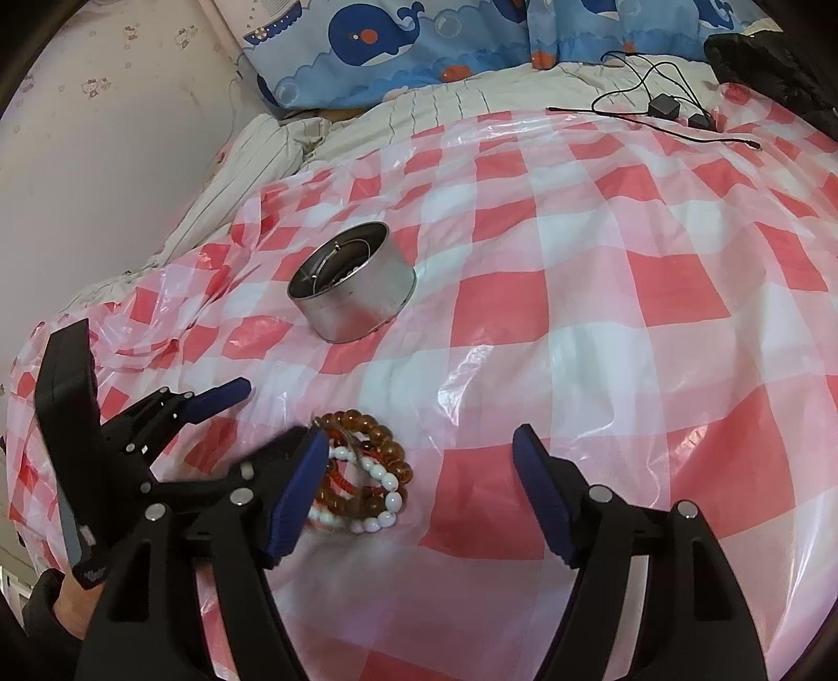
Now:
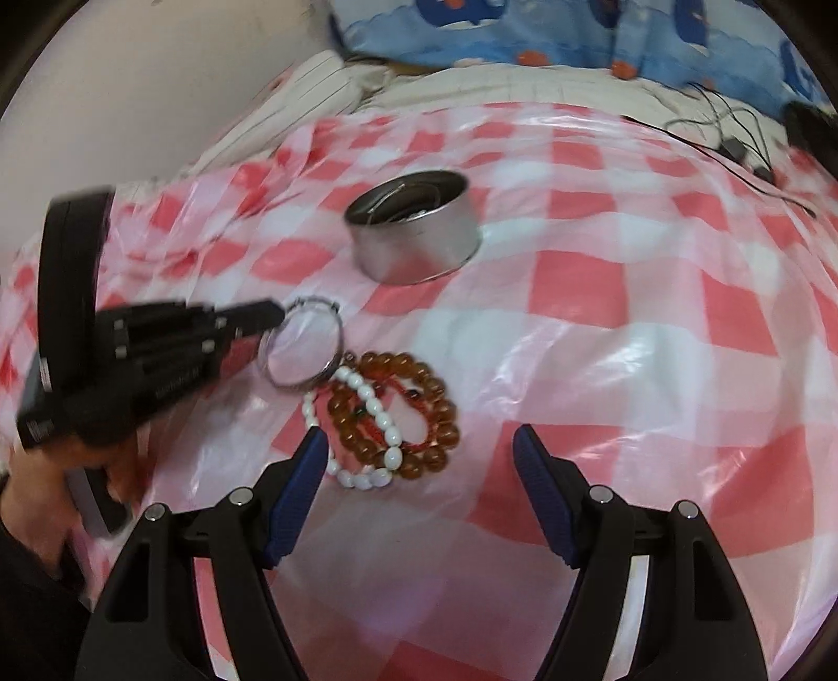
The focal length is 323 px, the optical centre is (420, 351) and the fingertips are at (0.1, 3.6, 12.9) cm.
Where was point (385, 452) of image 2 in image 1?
[350, 497]
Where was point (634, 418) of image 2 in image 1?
[561, 426]
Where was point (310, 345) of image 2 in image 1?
[280, 412]
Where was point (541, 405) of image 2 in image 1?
[473, 431]
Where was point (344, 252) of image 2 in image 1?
[300, 319]
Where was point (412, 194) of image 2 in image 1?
[348, 251]
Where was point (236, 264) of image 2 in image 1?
[211, 347]
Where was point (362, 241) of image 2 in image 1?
[306, 310]
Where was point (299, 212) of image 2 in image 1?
[257, 287]
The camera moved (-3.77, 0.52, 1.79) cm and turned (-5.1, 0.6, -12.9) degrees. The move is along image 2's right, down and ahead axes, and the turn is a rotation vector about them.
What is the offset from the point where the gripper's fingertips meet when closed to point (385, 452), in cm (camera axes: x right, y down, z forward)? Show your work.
Match in image 1: (350, 497)
Lens distortion: too large to triangulate
Depth ≈ 14.1 cm
Right of the camera ≈ -1.6 cm
Down from the camera ≈ 4.6 cm
From the fingertips = (right, down, depth) − fingertips = (-1.6, 4.6, 14.1) − (0.1, 3.6, 12.9) = (-1.7, 1.0, 1.2) cm
Between the fingers? maybe
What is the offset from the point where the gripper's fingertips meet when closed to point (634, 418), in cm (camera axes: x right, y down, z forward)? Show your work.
Match in image 1: (561, 426)
Lens distortion: too large to triangulate
Depth ≈ 11.4 cm
Right of the camera ≈ 9.1 cm
Down from the camera ≈ 2.9 cm
From the fingertips = (right, down, depth) − fingertips = (9.1, 2.9, 11.4) − (0.1, 3.6, 12.9) = (9.0, -0.7, -1.5) cm
Between the fingers? no
